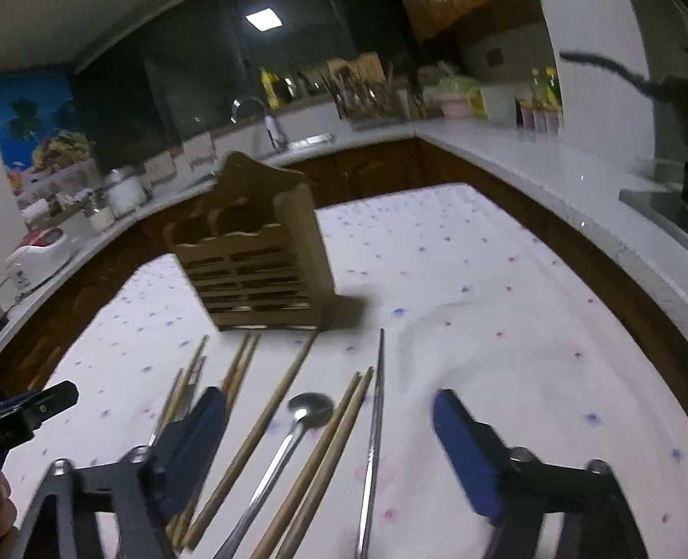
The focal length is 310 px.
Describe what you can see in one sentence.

Your gripper's two fingers reach over a white patterned tablecloth where chopsticks and a spoon lie in front of a brown slatted holder, with kitchen counters around the table.

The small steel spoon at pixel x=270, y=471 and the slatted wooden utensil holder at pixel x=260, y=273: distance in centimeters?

Roughly 17.3 centimetres.

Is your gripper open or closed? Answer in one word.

Open

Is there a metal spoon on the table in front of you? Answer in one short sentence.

Yes, a metal spoon is lying on the table.

